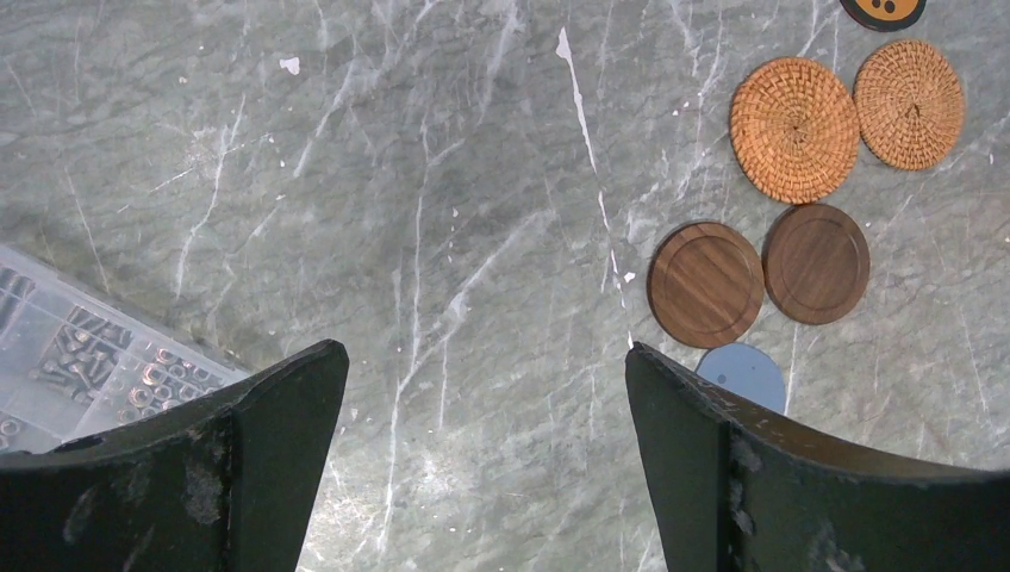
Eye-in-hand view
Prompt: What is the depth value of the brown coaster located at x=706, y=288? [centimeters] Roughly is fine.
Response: About 36 centimeters

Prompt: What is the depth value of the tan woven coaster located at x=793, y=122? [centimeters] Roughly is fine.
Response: About 38 centimeters

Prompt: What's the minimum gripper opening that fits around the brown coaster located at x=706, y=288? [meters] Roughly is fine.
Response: About 0.09 meters

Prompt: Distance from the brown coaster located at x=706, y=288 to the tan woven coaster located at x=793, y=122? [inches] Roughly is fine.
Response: About 6 inches

